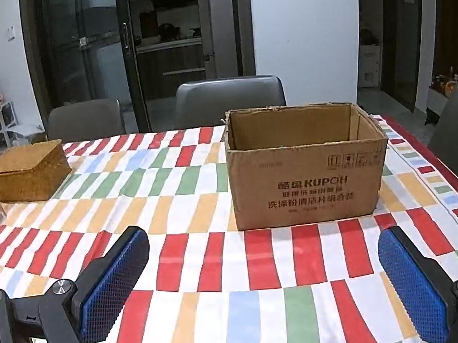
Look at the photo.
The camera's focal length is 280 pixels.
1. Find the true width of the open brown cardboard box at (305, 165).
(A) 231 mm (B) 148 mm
(A) 231 mm
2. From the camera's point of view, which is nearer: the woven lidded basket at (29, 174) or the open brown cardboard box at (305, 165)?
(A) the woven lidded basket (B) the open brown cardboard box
(B) the open brown cardboard box
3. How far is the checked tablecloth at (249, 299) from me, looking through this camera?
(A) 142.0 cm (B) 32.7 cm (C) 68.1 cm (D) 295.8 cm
(B) 32.7 cm
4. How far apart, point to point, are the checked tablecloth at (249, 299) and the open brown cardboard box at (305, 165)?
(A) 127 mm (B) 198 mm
(B) 198 mm
